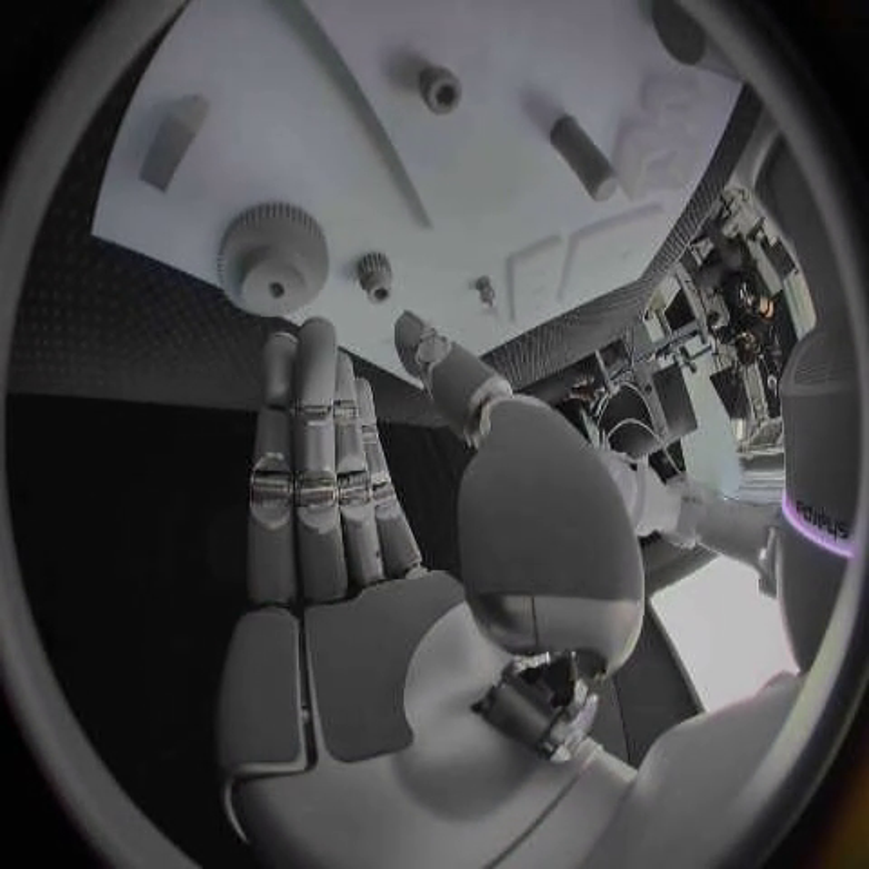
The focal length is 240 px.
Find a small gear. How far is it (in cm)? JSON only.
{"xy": [375, 276], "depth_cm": 13.4}
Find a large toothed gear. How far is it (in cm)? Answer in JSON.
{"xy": [274, 263], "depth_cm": 9.2}
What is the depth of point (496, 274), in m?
0.192
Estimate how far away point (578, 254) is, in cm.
18.0
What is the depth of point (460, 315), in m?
0.238
